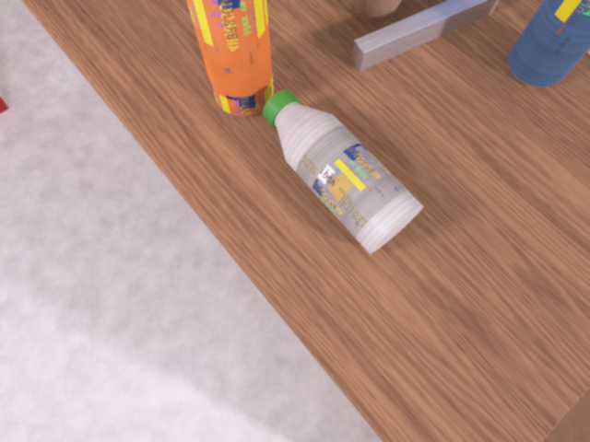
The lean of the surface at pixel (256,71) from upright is 0 degrees.
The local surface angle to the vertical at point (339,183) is 53 degrees.
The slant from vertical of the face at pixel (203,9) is 0 degrees.
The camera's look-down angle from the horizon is 70 degrees.
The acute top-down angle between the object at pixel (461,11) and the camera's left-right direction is 28 degrees.
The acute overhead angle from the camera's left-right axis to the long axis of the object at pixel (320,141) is 51 degrees.
